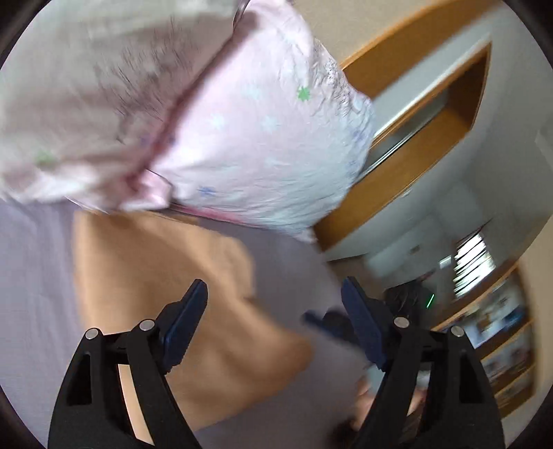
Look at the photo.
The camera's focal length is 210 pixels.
What's the depth of the cloth near <166, 276> in this frame, in cm?
Looks like 23.3 centimetres.
i need the depth for the surface at <196, 261>
Give it in cm.
Around 27.6 centimetres.
